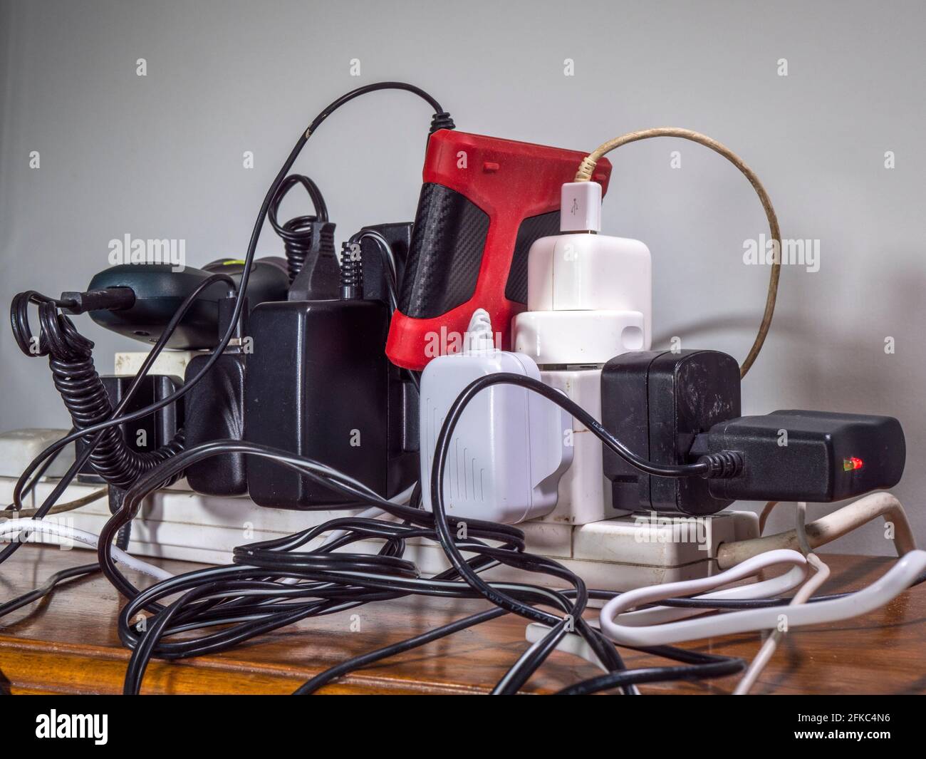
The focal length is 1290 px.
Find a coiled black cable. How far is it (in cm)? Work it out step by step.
Location: (83, 388)
Opposite edges: (21, 293), (169, 483)
Apparent size = √((169 - 21)² + (483 - 293)²) = 241 px
Actual size ≈ 9.9 cm
Depth = focal length · actual size / apparent size = 1290 · 9.9 / 241 = 53.0 cm
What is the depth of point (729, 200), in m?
0.611
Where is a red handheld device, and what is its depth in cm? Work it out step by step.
Location: (475, 237)
Opposite edges: (404, 367), (528, 142)
Apparent size = √((528 - 404)² + (367 - 142)²) = 257 px
Actual size ≈ 10.0 cm
Depth = focal length · actual size / apparent size = 1290 · 10.0 / 257 = 50.2 cm
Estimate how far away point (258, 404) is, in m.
0.507
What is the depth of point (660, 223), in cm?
62.9
